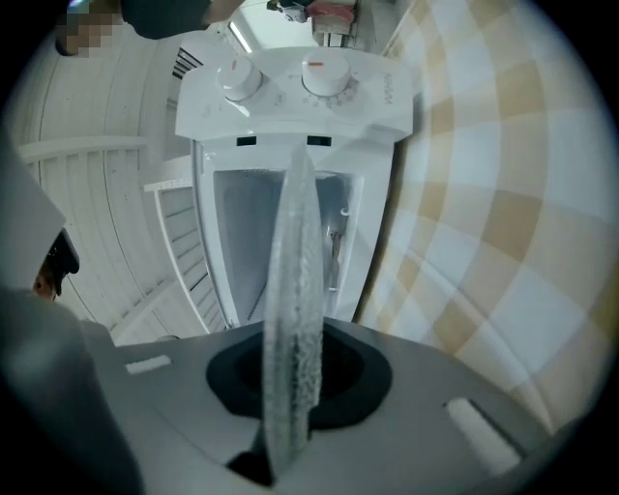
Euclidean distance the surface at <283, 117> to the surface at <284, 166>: 50mm.
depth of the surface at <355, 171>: 140mm.
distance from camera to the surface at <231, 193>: 195mm.
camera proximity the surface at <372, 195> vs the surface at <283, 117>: The surface at <283, 117>.
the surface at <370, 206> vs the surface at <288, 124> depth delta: 41mm.
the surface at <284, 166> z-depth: 144mm.
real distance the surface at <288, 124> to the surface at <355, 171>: 82mm.
